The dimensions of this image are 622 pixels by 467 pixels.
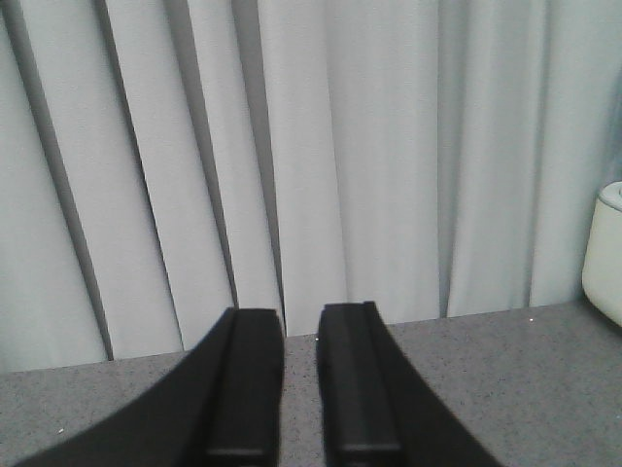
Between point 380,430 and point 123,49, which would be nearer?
point 380,430

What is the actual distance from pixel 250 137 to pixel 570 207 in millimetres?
438

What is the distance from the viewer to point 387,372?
0.085 metres

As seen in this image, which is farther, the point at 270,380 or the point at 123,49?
the point at 123,49

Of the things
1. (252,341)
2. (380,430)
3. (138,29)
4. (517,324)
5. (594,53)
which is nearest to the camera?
(380,430)

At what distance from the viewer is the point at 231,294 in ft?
2.151

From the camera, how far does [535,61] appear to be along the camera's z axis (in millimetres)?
620

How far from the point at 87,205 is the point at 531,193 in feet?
1.922

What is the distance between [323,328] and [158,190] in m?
0.518

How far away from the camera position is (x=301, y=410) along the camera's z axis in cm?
55.2

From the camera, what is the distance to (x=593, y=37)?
0.586 metres

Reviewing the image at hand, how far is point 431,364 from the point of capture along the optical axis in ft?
1.998

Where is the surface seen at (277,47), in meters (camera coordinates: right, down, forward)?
(-0.024, -0.188, 0.543)

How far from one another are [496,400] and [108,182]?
0.516 metres

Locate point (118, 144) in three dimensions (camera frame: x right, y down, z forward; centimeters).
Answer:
(-21.4, -8.2, 57.2)

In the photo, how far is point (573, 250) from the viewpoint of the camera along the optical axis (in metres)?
0.673

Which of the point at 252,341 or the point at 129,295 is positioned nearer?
the point at 252,341

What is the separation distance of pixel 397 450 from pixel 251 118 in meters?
0.559

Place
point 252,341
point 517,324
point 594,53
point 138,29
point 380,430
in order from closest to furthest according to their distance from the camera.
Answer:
1. point 380,430
2. point 252,341
3. point 138,29
4. point 594,53
5. point 517,324

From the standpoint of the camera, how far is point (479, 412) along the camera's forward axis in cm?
52.9

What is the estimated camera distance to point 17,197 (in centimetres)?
58.7

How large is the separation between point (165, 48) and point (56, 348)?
0.424 meters

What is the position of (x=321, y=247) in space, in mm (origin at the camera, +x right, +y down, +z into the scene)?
(30, 46, 643)
